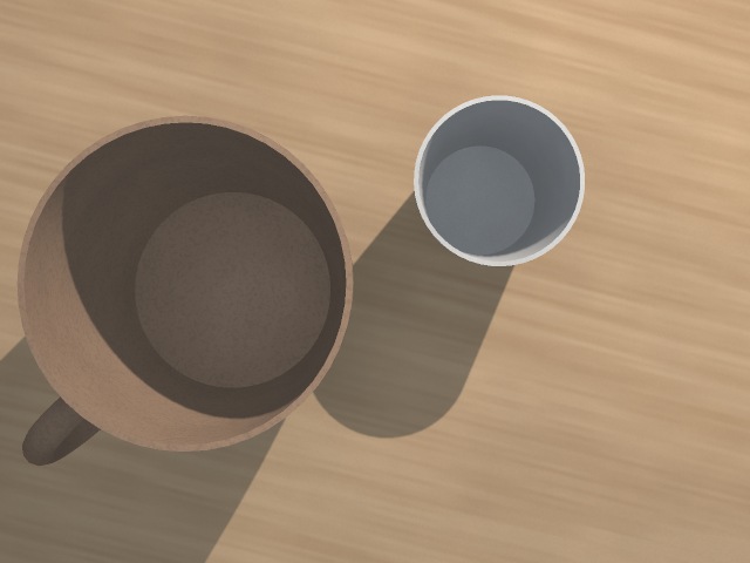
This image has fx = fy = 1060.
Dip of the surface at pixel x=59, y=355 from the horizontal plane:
89°
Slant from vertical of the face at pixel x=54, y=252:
1°
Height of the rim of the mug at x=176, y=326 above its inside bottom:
10.3cm
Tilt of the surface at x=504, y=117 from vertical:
5°
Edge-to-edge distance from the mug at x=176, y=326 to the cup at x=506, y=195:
2.6cm
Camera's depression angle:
88°
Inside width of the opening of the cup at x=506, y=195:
5.2cm
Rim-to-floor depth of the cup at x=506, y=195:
6.2cm
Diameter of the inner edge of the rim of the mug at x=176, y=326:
9.2cm
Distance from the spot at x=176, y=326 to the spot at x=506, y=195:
13.5cm
